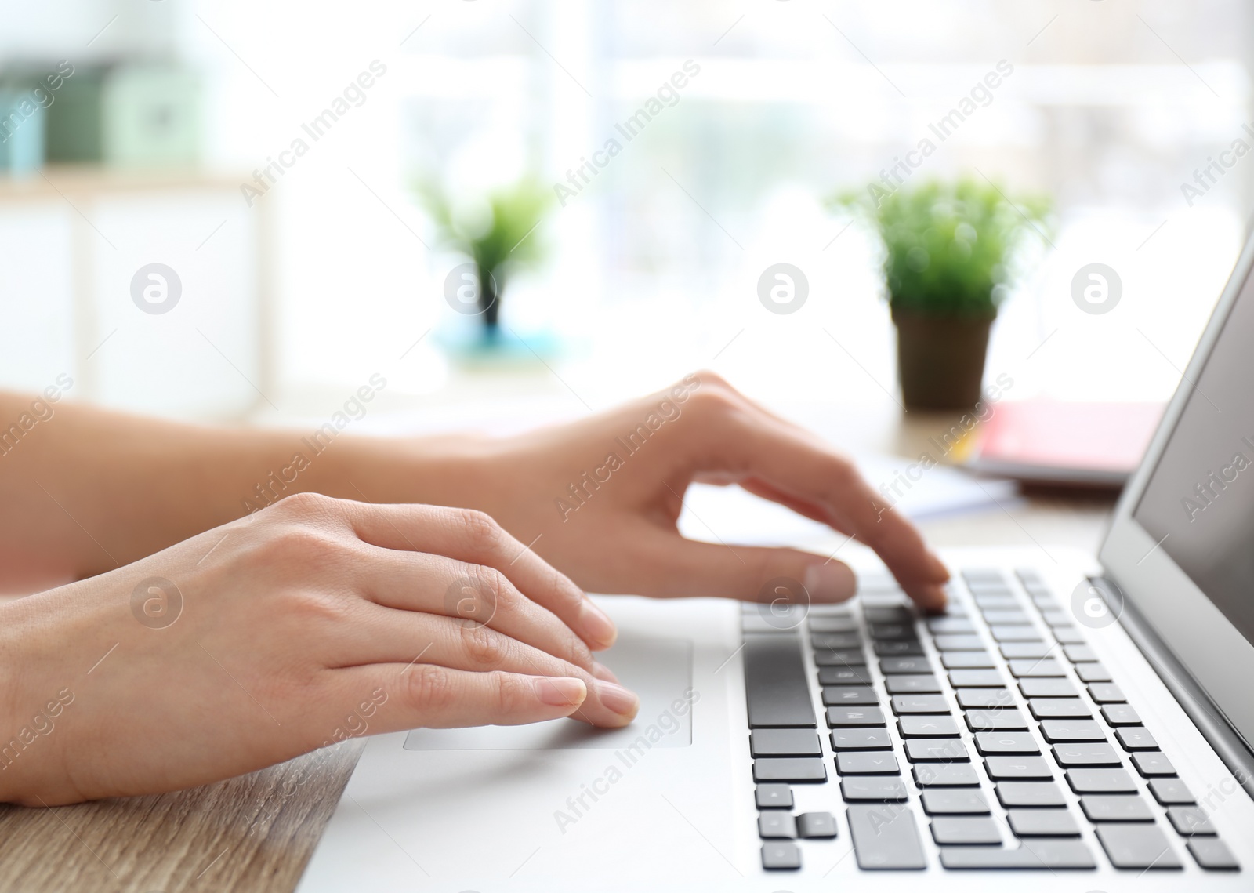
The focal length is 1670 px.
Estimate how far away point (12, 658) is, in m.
0.425
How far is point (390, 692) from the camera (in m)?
0.421
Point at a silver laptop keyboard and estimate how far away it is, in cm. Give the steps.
Pixel: (961, 738)
Edge pixels: (746, 681), (1232, 854)
Size in pixels = sqrt((1232 - 746)^2 + (854 - 681)^2) = 516 px
Physical size: about 13.4 cm
Depth = focal length * physical size / size in pixels = 1670 * 13.4 / 516 = 43.4 cm
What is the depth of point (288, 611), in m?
0.425
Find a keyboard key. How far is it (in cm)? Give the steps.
Pixel: (1021, 855)
Edge pixels: (940, 858), (1091, 854)
Size in pixels = sqrt((1091 - 940)^2 + (858 - 854)^2) = 151 px
Physical size: about 3.4 cm
Depth = focal length * physical size / size in pixels = 1670 * 3.4 / 151 = 37.6 cm
